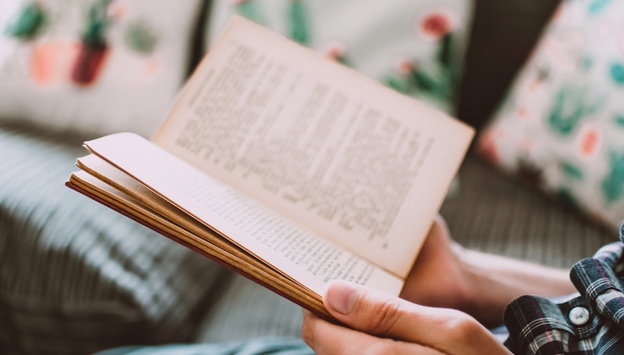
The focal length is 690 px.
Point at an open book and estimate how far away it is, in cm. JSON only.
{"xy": [286, 169], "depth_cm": 40.9}
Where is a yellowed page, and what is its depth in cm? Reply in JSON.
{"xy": [240, 217], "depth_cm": 35.9}
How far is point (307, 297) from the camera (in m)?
0.331
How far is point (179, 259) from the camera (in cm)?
49.4
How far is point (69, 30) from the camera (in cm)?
53.9
